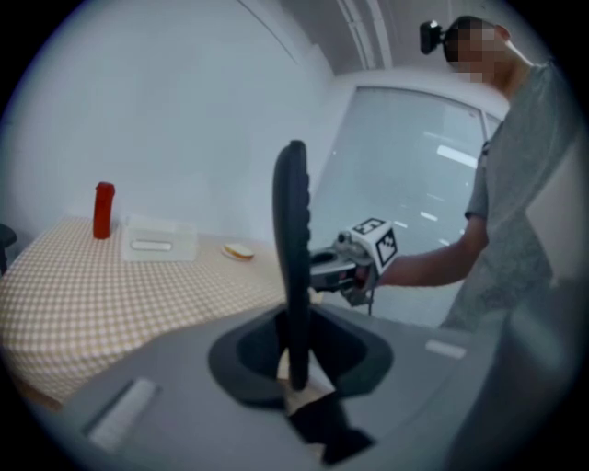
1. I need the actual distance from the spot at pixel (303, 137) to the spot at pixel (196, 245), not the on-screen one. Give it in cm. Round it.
Approx. 103 cm.
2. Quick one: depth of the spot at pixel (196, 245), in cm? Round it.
Approx. 43 cm.
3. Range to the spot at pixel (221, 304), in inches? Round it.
Approx. 12 in.
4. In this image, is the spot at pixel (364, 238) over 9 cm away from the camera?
Yes.
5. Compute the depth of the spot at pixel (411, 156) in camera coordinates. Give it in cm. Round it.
Approx. 64 cm.
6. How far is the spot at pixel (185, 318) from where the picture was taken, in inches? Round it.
Approx. 8 in.
